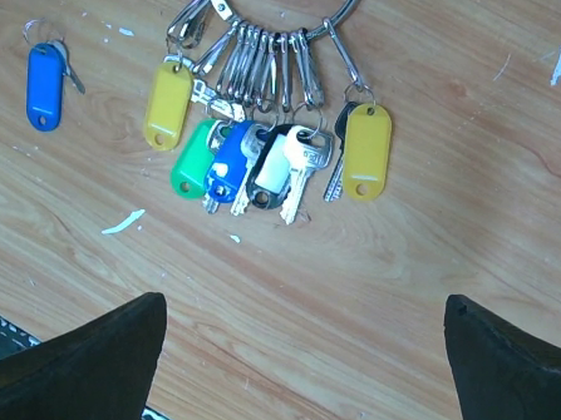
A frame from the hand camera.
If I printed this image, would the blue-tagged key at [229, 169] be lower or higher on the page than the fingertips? Higher
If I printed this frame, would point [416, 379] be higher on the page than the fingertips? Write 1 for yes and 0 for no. 0
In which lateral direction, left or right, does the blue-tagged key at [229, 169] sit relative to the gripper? Left
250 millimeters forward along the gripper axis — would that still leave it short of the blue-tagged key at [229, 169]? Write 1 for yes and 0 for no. 0
